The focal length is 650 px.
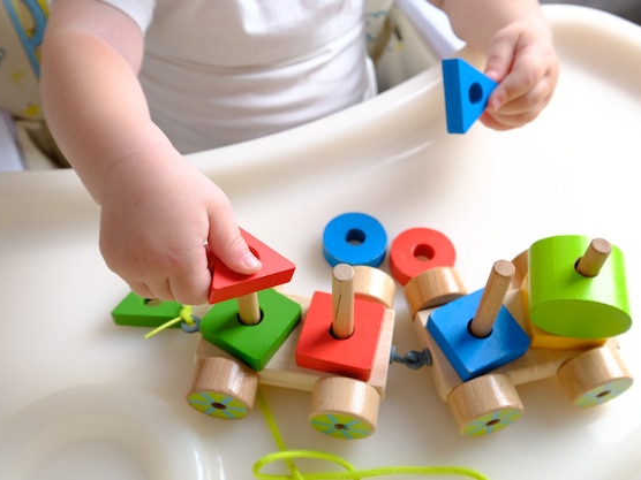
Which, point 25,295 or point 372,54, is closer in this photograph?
point 25,295

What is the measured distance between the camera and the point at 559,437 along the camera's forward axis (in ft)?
1.40

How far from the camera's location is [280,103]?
0.68 m

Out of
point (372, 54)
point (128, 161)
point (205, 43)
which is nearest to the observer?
point (128, 161)

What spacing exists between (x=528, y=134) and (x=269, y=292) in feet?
1.00

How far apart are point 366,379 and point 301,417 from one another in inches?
2.1

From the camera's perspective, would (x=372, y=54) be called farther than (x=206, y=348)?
Yes

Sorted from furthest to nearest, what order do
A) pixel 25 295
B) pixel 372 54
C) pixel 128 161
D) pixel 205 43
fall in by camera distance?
pixel 372 54 → pixel 205 43 → pixel 25 295 → pixel 128 161

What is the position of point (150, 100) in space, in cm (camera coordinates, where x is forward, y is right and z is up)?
(71, -18, 15)

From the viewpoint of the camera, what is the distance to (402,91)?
0.59 m

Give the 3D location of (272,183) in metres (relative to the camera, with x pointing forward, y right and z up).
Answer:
(0.55, -0.04, 0.05)

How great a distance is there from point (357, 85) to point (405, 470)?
466mm

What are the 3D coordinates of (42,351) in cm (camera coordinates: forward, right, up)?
(47, -20, -8)

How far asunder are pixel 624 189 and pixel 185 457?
0.42 m

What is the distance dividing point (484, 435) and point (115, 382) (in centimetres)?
25

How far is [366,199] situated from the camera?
21.9 inches

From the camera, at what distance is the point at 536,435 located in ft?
1.40

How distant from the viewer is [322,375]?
42 cm

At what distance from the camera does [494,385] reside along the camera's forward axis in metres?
0.41

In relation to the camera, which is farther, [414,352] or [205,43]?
[205,43]

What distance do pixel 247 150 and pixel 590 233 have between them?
0.96 feet

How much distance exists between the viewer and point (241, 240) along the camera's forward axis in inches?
15.8

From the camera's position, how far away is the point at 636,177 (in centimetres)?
57
